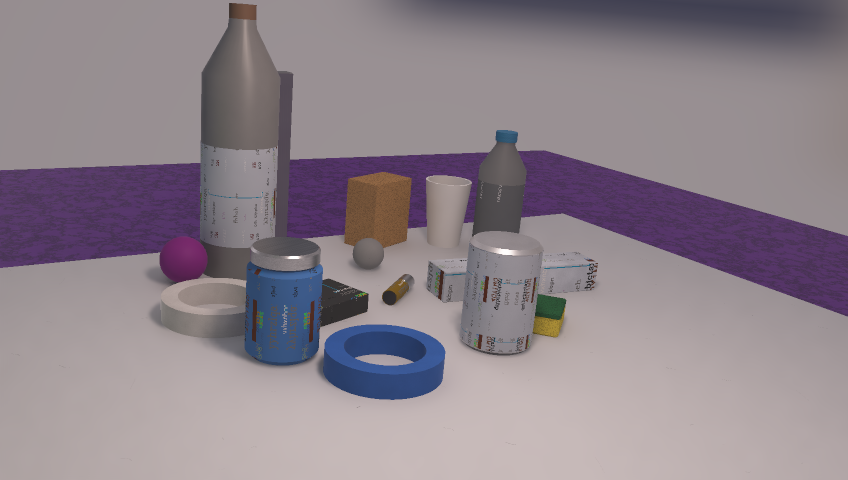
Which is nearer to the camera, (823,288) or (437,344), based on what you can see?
(437,344)

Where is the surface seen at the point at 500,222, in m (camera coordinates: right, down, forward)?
(0.105, -0.024, 1.128)

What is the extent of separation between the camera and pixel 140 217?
413.5 cm

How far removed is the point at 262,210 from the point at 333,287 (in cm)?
13.3

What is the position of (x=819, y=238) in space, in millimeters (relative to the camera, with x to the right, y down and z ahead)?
(2387, -9, 4949)

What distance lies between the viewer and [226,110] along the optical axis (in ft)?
2.96

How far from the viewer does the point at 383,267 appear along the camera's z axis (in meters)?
1.05

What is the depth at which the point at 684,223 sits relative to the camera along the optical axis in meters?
5.02

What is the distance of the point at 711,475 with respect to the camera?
63.2 centimetres

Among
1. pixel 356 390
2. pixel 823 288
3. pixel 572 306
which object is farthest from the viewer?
pixel 823 288

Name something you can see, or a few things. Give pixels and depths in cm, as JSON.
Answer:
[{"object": "can", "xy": [500, 292], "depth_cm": 79.4}]

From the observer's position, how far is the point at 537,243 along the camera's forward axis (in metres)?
0.81

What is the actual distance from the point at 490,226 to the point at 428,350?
40.7 centimetres

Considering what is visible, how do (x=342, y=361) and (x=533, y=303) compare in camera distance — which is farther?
(x=533, y=303)

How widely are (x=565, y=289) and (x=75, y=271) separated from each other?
1.907ft

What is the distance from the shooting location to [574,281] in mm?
1019

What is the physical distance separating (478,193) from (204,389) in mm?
551

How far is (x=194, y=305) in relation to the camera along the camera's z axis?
0.87 m
